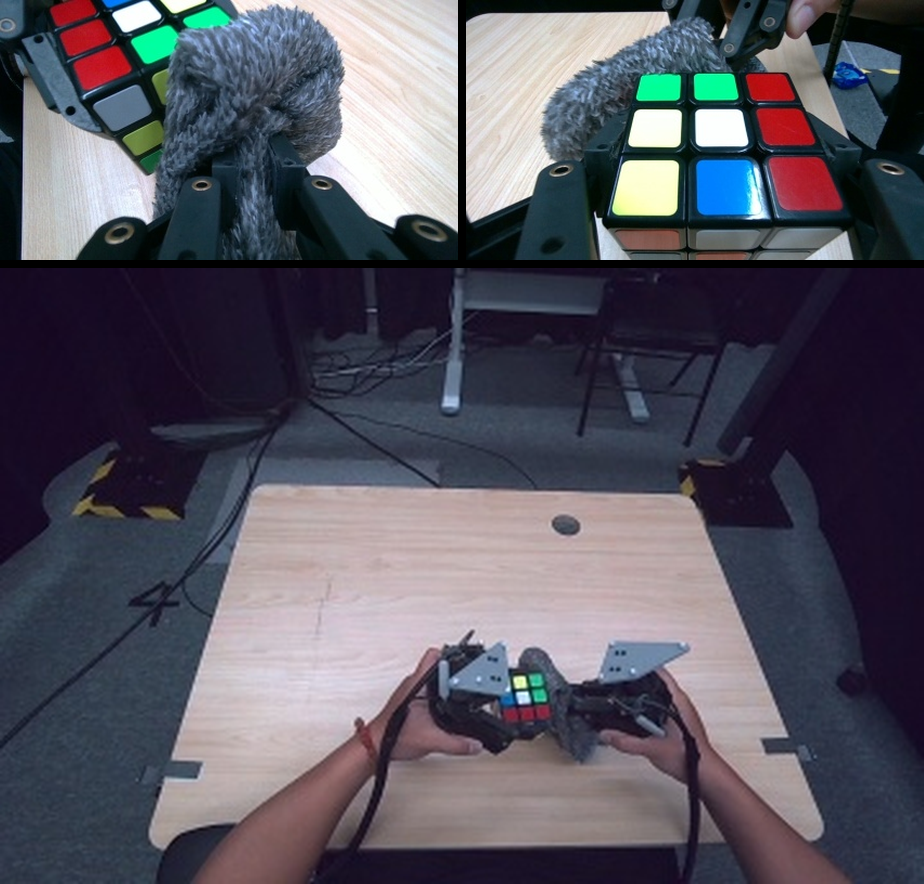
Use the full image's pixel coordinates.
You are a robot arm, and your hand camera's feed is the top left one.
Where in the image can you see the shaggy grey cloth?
[254,81]

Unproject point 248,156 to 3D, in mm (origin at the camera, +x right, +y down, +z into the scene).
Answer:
(7, 9, 83)

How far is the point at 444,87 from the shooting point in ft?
0.793

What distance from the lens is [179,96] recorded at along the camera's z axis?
0.074 meters

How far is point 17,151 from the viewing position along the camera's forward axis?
0.287m

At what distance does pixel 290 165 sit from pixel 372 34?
0.999ft

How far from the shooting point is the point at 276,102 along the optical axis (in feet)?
0.284

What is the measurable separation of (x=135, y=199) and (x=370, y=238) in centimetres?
16.7

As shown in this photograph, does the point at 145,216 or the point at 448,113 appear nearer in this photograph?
the point at 145,216

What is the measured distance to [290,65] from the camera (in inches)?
3.15

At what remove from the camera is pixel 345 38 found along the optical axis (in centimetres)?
29.1

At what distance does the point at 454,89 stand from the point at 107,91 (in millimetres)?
319

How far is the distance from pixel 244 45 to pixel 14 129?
1.686 ft

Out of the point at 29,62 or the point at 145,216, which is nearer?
the point at 29,62

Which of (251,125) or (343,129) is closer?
(251,125)

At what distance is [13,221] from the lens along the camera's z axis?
7.81 inches

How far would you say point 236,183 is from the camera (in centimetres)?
7.8

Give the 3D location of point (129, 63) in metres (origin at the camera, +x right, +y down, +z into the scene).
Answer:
(-0.035, -0.024, 0.082)
